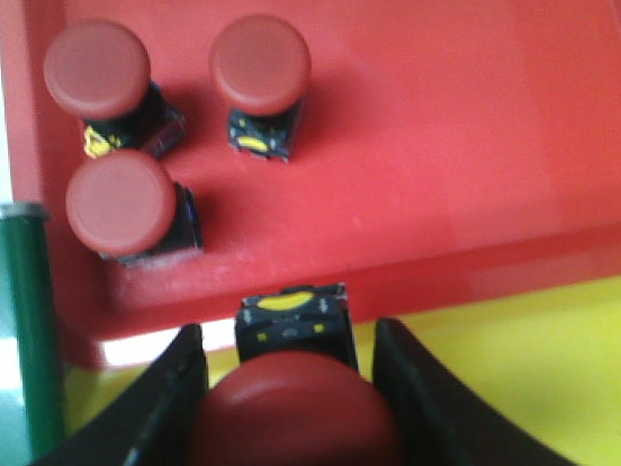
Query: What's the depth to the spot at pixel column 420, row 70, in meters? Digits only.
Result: 0.290
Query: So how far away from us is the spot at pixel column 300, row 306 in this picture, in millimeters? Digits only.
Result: 109
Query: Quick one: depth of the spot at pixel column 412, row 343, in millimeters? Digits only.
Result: 103
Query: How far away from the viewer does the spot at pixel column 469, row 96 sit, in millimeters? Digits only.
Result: 289
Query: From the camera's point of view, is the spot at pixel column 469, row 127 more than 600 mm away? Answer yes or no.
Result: no
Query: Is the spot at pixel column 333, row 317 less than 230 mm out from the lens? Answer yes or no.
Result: yes
